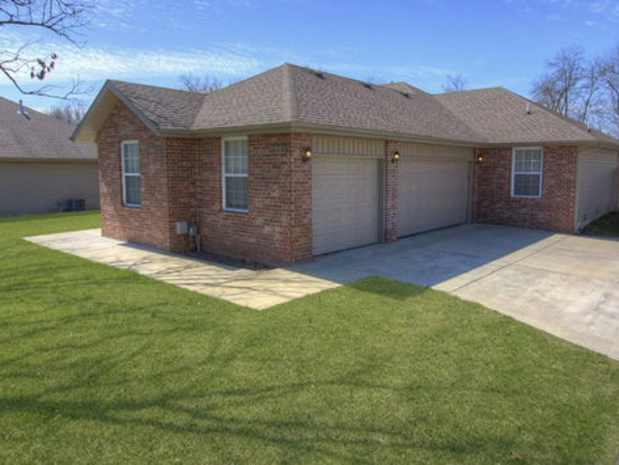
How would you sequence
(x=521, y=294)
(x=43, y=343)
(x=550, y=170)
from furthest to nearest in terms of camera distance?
(x=550, y=170)
(x=521, y=294)
(x=43, y=343)

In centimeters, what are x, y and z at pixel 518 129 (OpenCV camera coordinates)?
(653, -322, 1524)

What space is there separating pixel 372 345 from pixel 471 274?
4.03 metres

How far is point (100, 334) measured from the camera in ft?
18.7

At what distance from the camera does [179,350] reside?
5.23 metres

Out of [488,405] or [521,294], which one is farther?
[521,294]

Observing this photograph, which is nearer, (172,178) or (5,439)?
(5,439)

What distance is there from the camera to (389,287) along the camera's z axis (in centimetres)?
775

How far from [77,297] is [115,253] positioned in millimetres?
3914

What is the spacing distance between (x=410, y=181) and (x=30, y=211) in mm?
16957

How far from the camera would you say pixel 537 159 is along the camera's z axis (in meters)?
14.5

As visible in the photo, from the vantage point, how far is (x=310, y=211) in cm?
967

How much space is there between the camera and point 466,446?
11.7 ft

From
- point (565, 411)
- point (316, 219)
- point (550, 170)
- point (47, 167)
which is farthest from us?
point (47, 167)

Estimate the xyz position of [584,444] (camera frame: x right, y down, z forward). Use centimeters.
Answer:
(202, 156, 359)

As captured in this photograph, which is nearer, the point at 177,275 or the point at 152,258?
the point at 177,275

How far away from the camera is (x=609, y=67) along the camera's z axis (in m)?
39.3

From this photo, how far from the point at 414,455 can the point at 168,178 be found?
8553 millimetres

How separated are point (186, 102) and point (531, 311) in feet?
30.2

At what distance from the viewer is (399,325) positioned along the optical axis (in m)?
6.03

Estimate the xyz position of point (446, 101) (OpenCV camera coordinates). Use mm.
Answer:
(5262, -5013, 18748)

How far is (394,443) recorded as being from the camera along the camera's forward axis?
11.8 ft

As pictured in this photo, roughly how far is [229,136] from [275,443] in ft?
25.3
